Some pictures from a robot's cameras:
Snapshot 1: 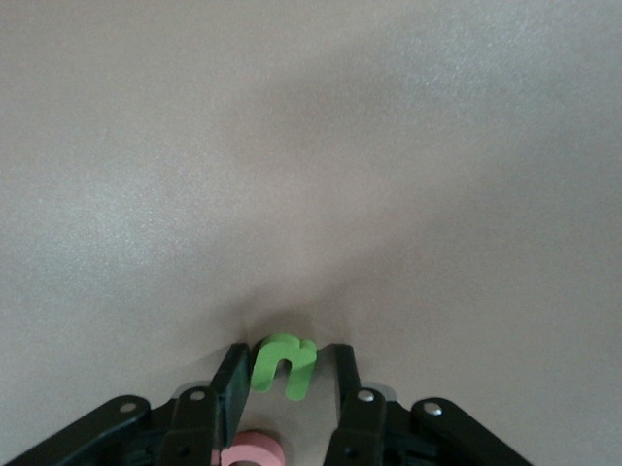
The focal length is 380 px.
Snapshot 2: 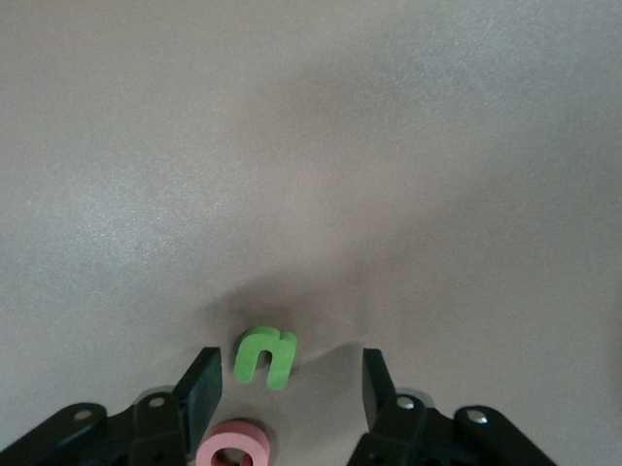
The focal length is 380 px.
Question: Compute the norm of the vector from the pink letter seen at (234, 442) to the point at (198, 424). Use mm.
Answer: 44

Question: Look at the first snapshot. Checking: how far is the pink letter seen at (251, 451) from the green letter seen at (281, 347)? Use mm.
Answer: 49

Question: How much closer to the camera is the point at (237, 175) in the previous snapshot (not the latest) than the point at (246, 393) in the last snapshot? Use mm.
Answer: 26

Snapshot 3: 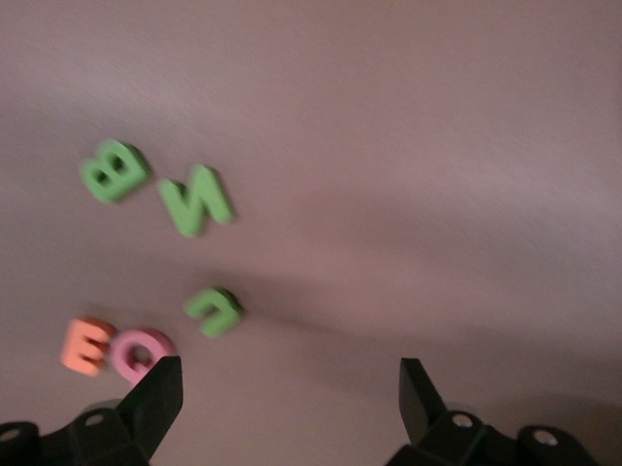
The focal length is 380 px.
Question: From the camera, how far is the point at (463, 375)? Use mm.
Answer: 224

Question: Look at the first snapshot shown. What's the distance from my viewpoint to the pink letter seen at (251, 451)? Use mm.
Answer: 157

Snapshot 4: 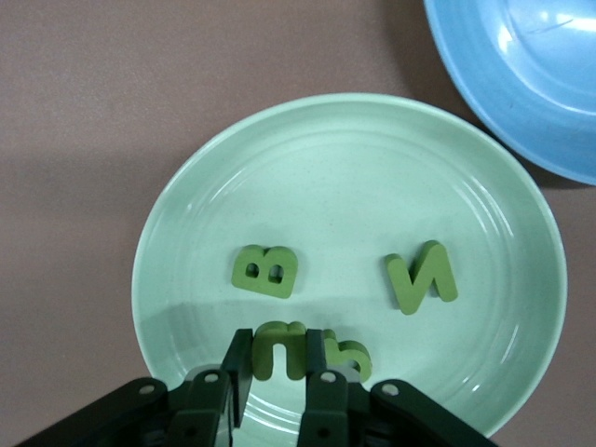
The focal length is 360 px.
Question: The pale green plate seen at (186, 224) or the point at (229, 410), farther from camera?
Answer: pale green plate seen at (186, 224)

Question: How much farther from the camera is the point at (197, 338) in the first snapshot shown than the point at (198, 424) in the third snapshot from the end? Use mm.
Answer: 27

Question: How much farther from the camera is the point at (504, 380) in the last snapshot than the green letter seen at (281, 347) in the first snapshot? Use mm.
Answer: 31

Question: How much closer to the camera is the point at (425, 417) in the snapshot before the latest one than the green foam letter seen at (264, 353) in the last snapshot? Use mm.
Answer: 38

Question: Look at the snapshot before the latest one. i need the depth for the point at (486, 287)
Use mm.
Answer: 214

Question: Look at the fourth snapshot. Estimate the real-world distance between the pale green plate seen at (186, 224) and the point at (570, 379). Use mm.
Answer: 225

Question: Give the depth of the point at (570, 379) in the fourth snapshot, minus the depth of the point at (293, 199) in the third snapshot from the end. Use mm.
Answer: 49

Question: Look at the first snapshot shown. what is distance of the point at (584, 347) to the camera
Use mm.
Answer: 160

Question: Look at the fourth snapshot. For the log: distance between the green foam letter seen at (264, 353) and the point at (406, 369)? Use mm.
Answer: 90

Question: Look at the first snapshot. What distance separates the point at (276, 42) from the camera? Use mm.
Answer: 135

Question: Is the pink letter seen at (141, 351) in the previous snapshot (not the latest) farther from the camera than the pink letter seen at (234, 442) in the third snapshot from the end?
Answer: Yes.

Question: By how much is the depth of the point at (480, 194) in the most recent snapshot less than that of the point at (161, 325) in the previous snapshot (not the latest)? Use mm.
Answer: 60

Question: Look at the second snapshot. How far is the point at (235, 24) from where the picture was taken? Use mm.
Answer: 138

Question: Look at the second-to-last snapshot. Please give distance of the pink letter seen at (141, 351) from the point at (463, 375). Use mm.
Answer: 195

